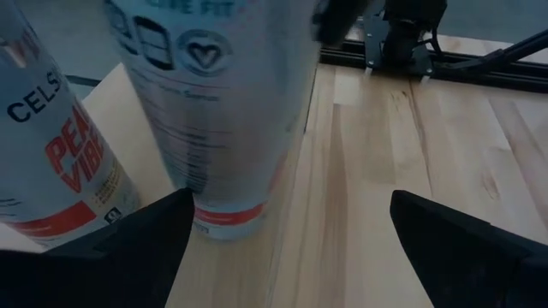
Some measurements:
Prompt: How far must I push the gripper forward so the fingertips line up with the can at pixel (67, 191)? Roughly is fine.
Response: 0.01 m

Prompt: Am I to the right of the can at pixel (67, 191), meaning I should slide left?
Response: Yes

